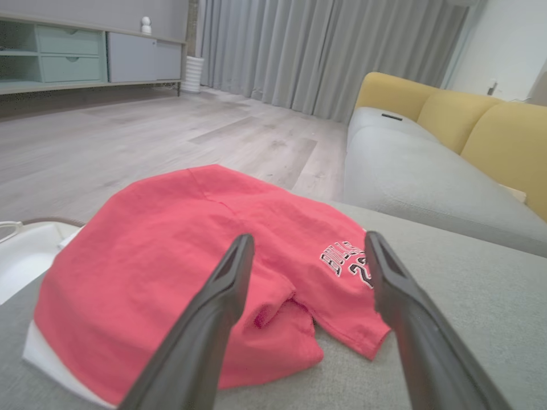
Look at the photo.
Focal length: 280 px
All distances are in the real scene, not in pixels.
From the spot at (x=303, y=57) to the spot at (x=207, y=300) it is 3.94 metres.
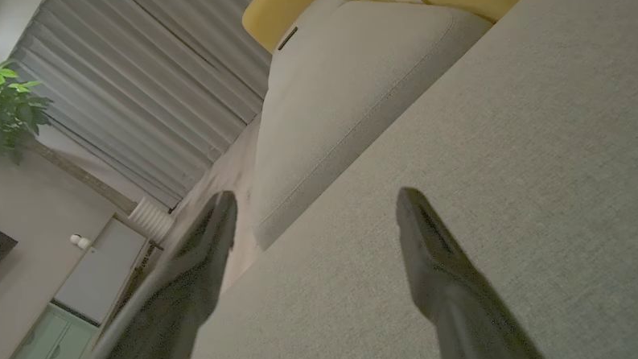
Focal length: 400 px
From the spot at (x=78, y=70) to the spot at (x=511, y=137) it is 4.25 metres.
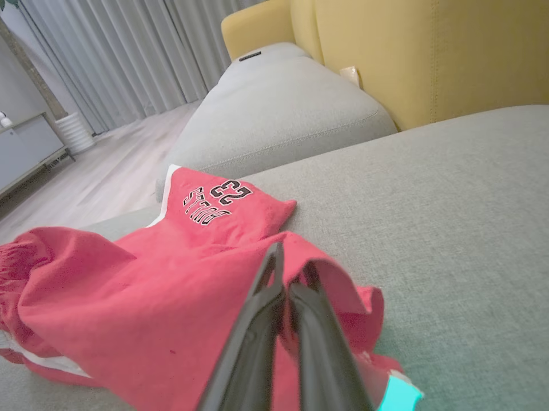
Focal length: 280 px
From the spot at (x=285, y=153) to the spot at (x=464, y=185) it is 0.39 metres.
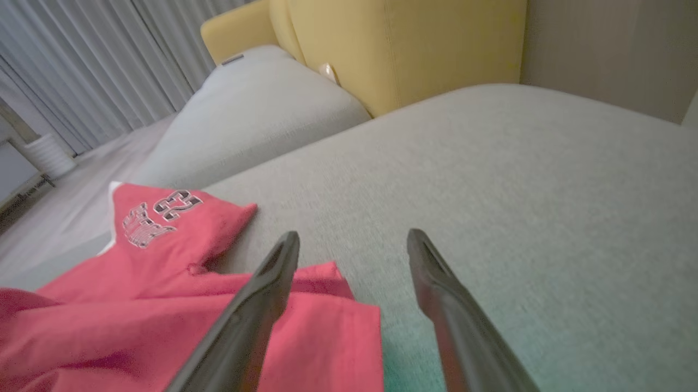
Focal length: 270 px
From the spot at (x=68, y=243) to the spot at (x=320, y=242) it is 1.76 metres.
